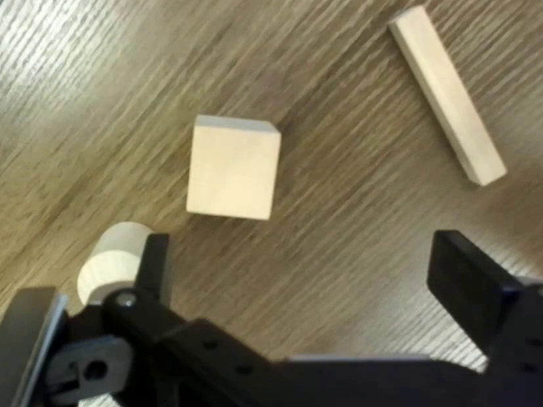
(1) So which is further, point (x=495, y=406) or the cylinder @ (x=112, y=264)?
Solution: The cylinder @ (x=112, y=264) sits farther back.
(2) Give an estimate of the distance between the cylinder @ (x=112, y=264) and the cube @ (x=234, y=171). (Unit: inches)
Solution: Approximately 2.2 in.
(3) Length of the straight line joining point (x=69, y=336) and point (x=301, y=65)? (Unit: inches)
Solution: Approximately 5.0 in.
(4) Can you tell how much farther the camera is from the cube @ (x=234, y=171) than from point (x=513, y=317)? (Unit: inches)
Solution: Around 2.3 in, I think.
